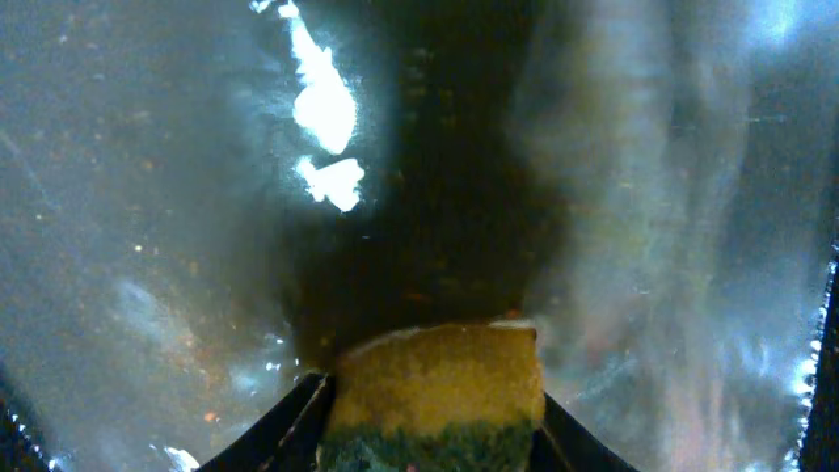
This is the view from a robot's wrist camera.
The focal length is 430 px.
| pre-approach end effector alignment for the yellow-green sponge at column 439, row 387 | Right 0 cm / up 2 cm |
